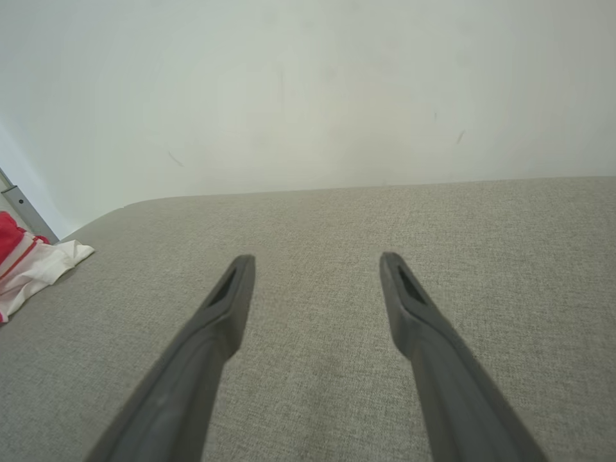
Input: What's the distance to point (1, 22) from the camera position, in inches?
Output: 25.8 inches
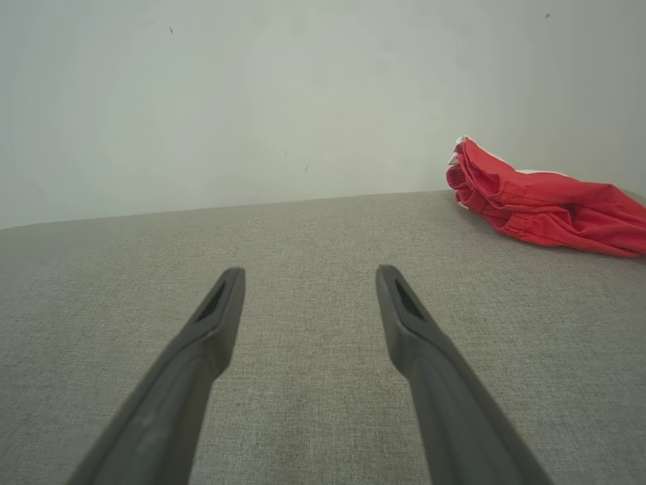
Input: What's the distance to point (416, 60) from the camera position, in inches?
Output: 19.0 inches
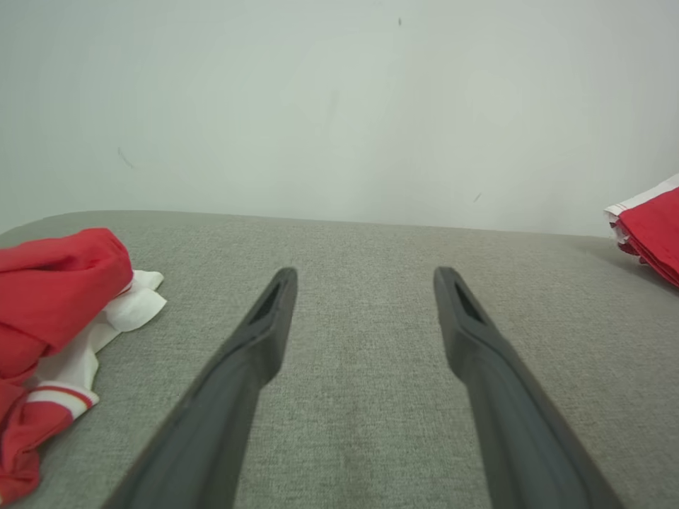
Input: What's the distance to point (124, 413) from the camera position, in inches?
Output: 6.7 inches
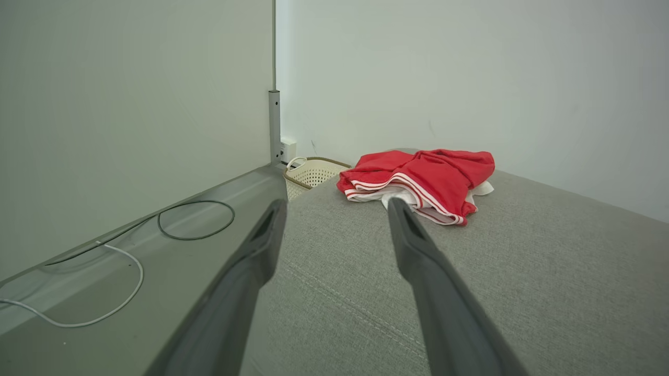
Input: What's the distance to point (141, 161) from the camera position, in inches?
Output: 24.0 inches
